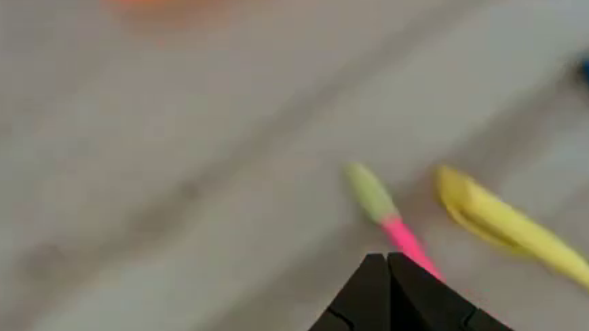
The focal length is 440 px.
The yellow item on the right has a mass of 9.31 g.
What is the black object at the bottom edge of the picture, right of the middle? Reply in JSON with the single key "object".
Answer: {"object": "robot gripper"}
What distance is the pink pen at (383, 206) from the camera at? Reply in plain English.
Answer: The depth is 0.168 m.
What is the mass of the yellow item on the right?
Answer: Its mass is 9.31 g.
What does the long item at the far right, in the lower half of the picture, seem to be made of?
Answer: It seems to be made of plastic.
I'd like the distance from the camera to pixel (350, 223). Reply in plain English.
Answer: Maybe 0.170 m.
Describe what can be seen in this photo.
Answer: A blurry view shows a pale grey surface with darker diagonal streaks. A thin pink item with a pale yellow-green end and a yellow item lie on it towards the right, with bits of orange and blue at the edges. The black tip of a gripper reaches in from the bottom.
